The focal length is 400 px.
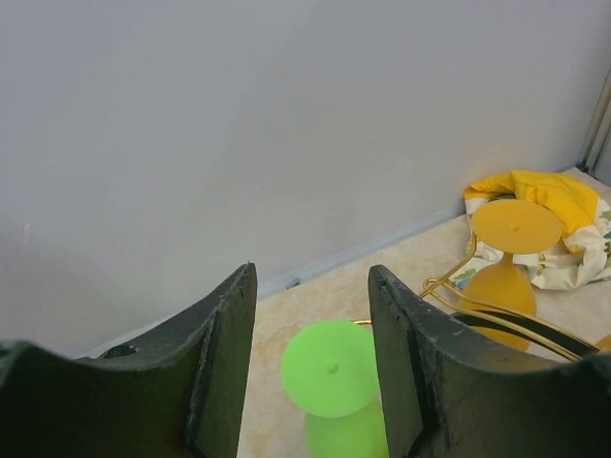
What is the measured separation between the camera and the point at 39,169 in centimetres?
45.5

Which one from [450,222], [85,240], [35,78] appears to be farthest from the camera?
[450,222]

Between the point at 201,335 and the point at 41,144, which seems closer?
the point at 201,335

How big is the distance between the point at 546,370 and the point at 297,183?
56.5cm

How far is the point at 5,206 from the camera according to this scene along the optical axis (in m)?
0.465

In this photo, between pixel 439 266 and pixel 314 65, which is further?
pixel 439 266

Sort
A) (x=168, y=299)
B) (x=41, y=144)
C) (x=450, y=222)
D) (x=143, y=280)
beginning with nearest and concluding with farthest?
(x=41, y=144) → (x=143, y=280) → (x=168, y=299) → (x=450, y=222)

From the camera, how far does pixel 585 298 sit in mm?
578

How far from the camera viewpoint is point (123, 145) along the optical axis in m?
0.473

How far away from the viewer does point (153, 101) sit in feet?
1.495

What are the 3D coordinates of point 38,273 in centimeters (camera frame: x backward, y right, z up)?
(-53.2, -35.2, -5.9)

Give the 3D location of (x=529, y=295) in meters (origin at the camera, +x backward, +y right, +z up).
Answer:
(-0.392, 0.221, -0.066)

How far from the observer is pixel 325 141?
22.57 inches

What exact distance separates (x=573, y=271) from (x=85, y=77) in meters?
0.664

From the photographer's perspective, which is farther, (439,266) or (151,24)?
(439,266)

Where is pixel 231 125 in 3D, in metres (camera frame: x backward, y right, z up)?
(-0.507, -0.093, 0.131)

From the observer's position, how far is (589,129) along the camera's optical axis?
0.767 metres

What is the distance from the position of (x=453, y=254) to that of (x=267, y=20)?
0.462m

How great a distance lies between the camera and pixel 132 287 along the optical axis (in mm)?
602

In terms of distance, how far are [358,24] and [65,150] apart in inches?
14.74

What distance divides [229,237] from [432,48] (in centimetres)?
39.6

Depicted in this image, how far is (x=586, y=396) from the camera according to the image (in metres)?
0.035

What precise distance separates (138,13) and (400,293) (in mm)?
419
